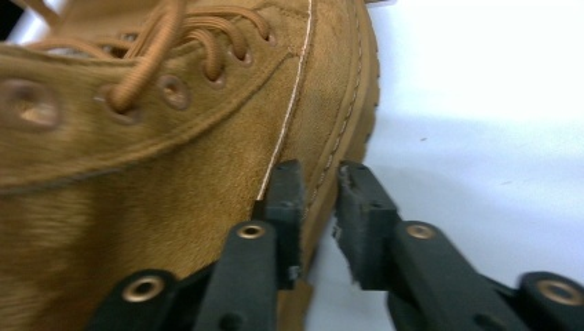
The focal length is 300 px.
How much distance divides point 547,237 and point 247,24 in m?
0.160

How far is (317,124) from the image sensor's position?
0.143 metres

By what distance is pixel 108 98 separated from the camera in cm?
8.2

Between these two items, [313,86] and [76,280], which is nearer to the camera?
[76,280]

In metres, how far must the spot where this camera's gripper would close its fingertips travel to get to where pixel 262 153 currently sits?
0.028

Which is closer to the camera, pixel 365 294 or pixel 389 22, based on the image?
pixel 365 294

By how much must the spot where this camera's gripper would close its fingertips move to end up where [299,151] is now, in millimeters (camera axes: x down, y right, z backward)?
(-13, -5, -23)

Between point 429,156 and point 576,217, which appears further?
point 429,156

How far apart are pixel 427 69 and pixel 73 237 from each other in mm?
172

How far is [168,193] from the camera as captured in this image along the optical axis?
0.309 ft

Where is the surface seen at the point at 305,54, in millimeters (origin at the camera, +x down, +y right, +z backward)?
(-58, 7, -158)

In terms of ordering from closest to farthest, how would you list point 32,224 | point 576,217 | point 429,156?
1. point 32,224
2. point 576,217
3. point 429,156

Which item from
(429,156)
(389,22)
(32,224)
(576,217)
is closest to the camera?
(32,224)

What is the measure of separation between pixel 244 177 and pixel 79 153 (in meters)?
0.057

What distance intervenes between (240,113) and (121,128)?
5.1 cm

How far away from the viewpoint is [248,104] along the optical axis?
131 mm

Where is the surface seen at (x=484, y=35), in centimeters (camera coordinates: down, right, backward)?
(-6.8, 10.2, -15.7)

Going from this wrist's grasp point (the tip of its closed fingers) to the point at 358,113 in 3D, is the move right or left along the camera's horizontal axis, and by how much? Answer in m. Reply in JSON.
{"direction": "right", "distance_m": 0.025}

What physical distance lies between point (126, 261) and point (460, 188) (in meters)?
0.136

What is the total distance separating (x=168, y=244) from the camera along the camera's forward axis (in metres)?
0.094

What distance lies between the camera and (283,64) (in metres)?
0.151

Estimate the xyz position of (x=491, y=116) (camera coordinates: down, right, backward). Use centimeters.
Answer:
(-2.3, 9.5, -14.1)

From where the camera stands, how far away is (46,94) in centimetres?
7.2

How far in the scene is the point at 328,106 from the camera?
14.8 centimetres

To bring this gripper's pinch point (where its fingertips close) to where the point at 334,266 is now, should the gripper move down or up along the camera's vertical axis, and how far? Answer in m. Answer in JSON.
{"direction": "down", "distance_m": 0.044}

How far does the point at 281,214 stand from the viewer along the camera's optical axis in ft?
0.257
